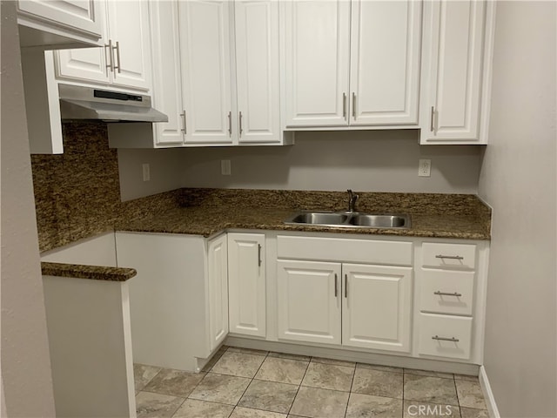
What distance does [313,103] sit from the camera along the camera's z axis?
2.79 metres

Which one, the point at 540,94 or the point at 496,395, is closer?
the point at 540,94

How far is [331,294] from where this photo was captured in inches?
106

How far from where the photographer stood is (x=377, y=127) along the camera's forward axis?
2729mm

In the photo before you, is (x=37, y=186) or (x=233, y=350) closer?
(x=37, y=186)

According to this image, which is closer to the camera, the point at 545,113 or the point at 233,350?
the point at 545,113

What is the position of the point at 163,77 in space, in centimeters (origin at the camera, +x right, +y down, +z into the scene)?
(-67, -76, 259)

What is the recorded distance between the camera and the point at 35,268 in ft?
2.11

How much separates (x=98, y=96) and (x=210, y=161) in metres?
1.45

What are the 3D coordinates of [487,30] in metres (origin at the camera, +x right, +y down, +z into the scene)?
(1.15, -0.98, 2.45)

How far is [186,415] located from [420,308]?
141cm

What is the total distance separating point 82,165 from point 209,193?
1.15m

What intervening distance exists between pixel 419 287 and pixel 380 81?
4.03ft

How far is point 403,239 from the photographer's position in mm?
2533

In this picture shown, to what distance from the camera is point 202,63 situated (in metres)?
2.80

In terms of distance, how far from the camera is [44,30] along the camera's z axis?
125cm

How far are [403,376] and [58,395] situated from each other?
1.83 m

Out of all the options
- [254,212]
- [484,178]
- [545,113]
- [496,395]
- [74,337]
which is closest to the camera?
[545,113]

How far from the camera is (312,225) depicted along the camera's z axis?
2719 mm

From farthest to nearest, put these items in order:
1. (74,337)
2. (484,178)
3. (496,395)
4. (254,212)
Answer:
(254,212) > (484,178) > (496,395) > (74,337)

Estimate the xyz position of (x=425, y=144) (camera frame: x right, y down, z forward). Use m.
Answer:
(0.88, -0.39, 2.68)

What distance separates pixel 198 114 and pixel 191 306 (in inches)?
46.8

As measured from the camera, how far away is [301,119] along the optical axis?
2836 millimetres
